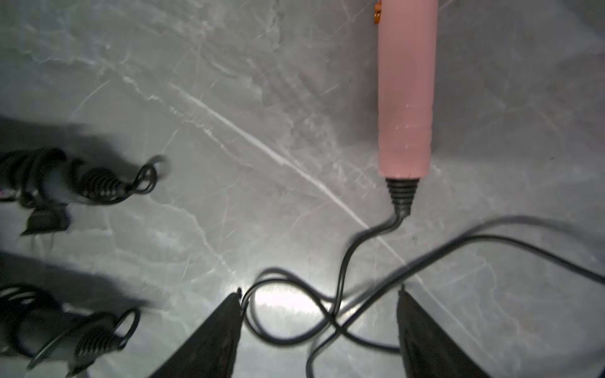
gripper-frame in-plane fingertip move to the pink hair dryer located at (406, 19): 5 cm right, 11 cm up.
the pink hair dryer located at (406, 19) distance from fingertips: 15 cm.
